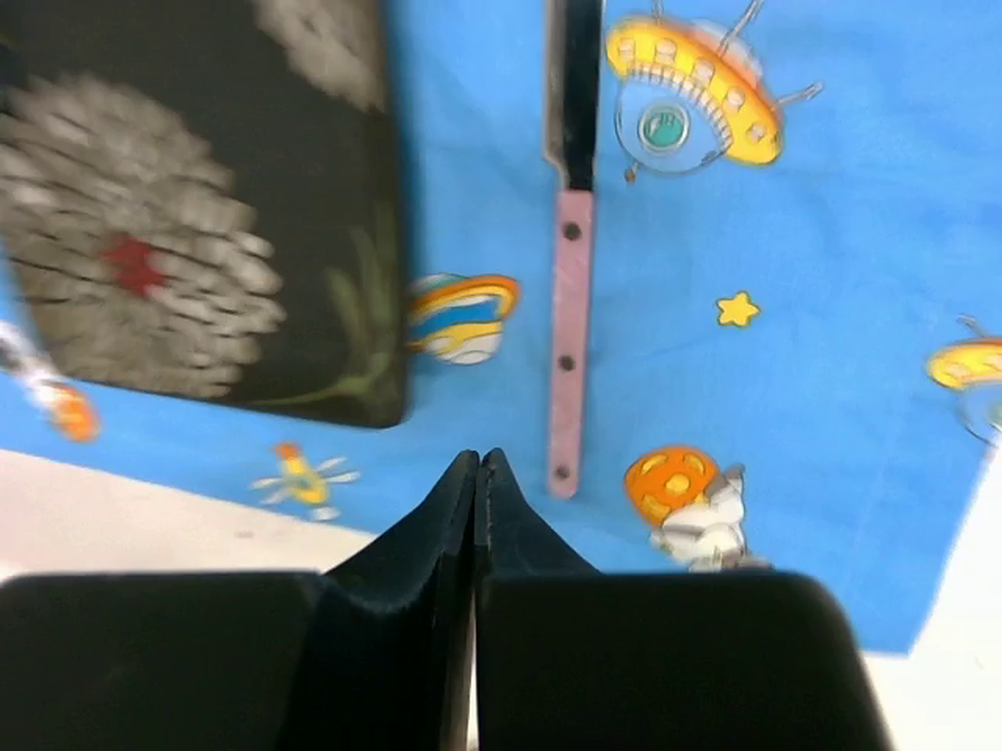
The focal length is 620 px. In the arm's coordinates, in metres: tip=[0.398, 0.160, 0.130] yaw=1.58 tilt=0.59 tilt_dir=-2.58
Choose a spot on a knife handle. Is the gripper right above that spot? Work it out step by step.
Knife handle: at (567, 344)
Spot straight below the gripper: (564, 353)
Gap right in the picture ~ 0.001 m
Gap up in the picture ~ 0.003 m
Picture right, in the arm's axes = (cos(yaw), sin(yaw)) = (cos(1.58), sin(1.58)) = (-0.009, 1.000)
Picture up, in the arm's axes = (-sin(yaw), cos(yaw)) = (-1.000, -0.009)
Move = gap right * picture right + gap up * picture up = 0.001 * (-0.009, 1.000) + 0.003 * (-1.000, -0.009) = (-0.003, 0.001) m
Target = tip + move = (0.398, 0.160) + (-0.003, 0.001) = (0.395, 0.161) m
Length of the move = sqrt((-0.003)**2 + 0.001**2) = 0.003 m
Lined up (within 0.02 m)? 0.003 < 0.02, so yes
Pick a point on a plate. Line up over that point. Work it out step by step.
Plate: at (188, 204)
Spot straight below the gripper: (564, 353)
Gap right in the picture ~ -0.150 m
Gap up in the picture ~ 0.049 m
Picture right, in the arm's axes = (cos(yaw), sin(yaw)) = (cos(1.58), sin(1.58)) = (-0.009, 1.000)
Picture up, in the arm's axes = (-sin(yaw), cos(yaw)) = (-1.000, -0.009)
Move = gap right * picture right + gap up * picture up = -0.150 * (-0.009, 1.000) + 0.049 * (-1.000, -0.009) = (-0.048, -0.150) m
Target = tip + move = (0.398, 0.160) + (-0.048, -0.150) = (0.350, 0.010) m
Length of the move = sqrt((-0.048)**2 + (-0.150)**2) = 0.157 m
Lined up before moving (within 0.02 m)? 0.157 >= 0.02, so no
